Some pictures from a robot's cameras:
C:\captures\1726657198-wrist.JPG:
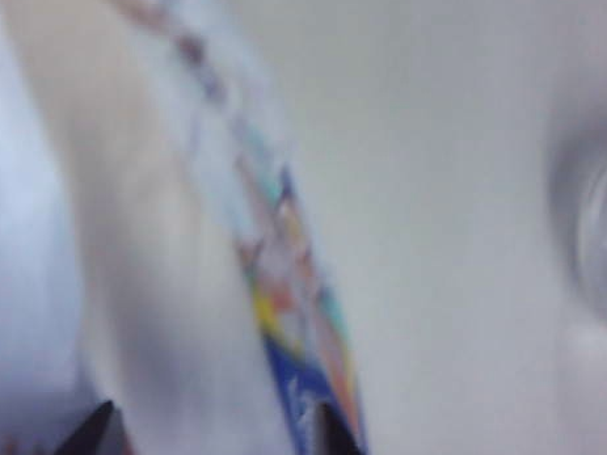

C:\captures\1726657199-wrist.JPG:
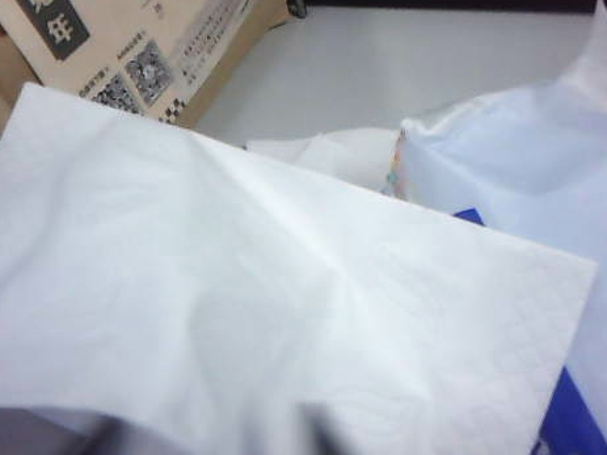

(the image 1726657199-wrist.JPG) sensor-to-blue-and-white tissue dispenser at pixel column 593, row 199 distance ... 15.3 centimetres
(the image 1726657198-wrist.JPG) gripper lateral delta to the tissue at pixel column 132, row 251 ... left 3.1 centimetres
